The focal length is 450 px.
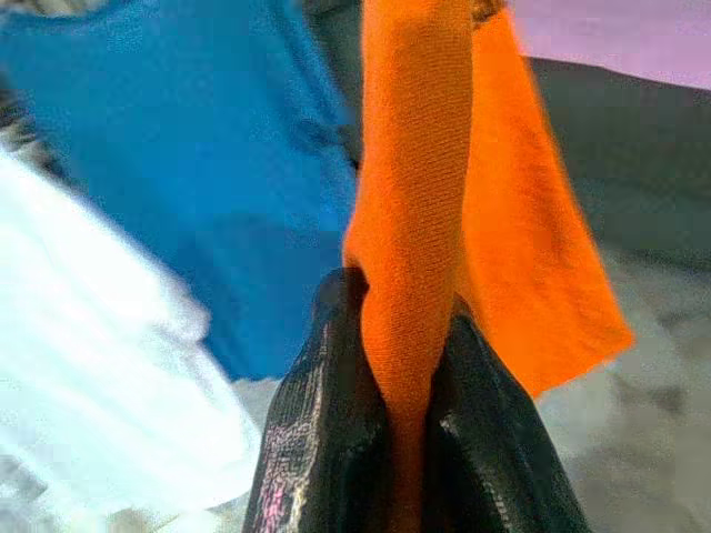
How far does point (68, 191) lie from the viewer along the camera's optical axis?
0.466 m

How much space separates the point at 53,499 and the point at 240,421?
489 millimetres

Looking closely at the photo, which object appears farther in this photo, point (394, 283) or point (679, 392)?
point (679, 392)

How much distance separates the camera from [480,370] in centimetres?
6.1

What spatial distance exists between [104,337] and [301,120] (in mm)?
413

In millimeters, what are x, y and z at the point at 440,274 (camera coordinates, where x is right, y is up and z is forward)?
(11, -1, 61)

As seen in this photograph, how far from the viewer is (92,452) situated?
0.667 meters

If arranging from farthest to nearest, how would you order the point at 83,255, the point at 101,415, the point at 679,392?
the point at 679,392
the point at 101,415
the point at 83,255

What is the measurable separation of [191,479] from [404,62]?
0.811m

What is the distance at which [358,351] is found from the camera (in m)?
0.062

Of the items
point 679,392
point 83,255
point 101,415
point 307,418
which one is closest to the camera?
point 307,418

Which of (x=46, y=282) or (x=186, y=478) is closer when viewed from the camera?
(x=46, y=282)

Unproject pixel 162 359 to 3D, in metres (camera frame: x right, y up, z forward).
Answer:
(-0.268, -0.128, 0.611)

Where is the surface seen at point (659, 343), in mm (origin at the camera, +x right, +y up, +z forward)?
(559, -144, 826)

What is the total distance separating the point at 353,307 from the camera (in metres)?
0.069

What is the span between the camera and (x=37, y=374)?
0.583m

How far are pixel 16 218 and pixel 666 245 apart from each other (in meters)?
1.001

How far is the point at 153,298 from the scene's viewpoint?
21.93 inches

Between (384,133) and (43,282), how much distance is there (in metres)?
0.583

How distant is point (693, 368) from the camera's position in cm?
80.2

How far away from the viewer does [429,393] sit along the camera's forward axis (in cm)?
6.2

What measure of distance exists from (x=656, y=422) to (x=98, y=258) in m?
0.906

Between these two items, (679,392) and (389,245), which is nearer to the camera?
(389,245)
